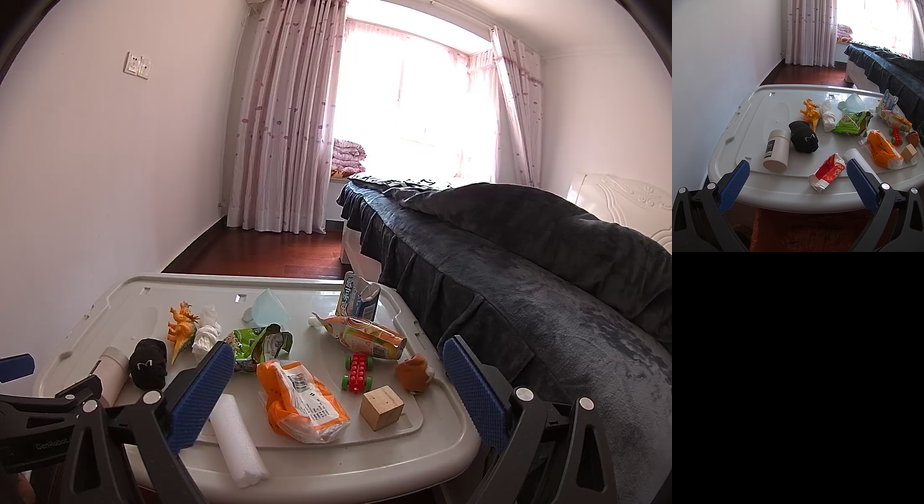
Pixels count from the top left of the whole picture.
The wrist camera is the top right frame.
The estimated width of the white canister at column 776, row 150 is 4.4 centimeters.
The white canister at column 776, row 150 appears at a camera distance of 21.6 centimeters.
